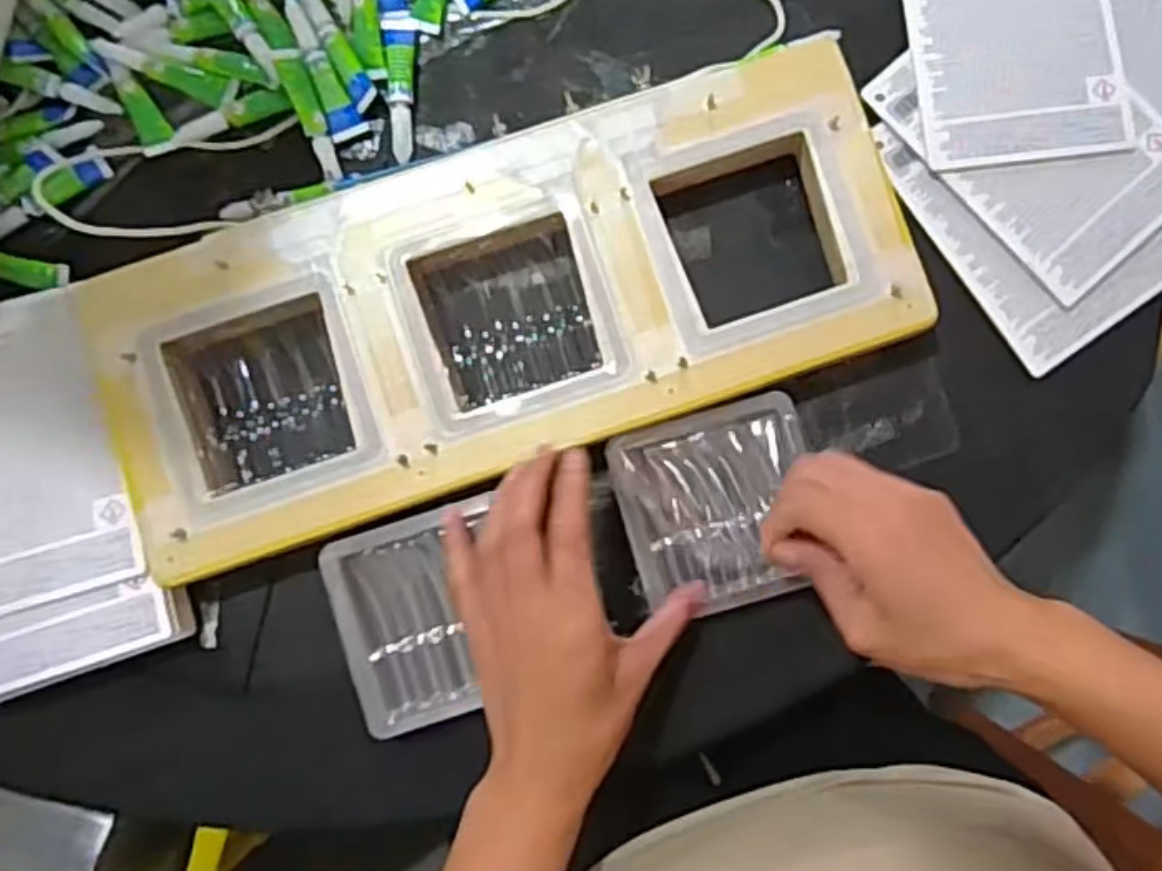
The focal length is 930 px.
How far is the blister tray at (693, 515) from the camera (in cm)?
49.7
